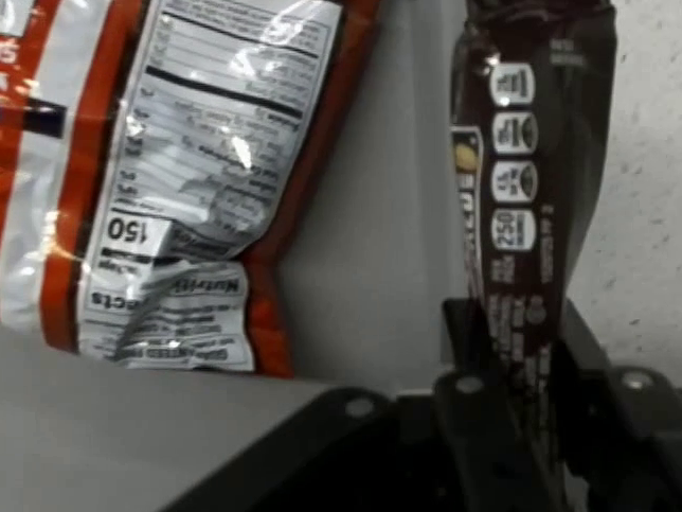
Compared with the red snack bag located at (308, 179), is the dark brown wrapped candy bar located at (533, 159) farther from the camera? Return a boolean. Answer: False
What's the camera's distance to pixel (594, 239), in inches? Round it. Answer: Maybe 10 inches.
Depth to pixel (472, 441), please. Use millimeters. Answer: 103 millimeters from the camera.
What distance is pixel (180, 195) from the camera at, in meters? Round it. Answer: 0.21 meters or so.
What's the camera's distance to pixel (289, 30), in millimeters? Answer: I'd say 220 millimeters.
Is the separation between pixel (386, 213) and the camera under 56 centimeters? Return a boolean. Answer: True
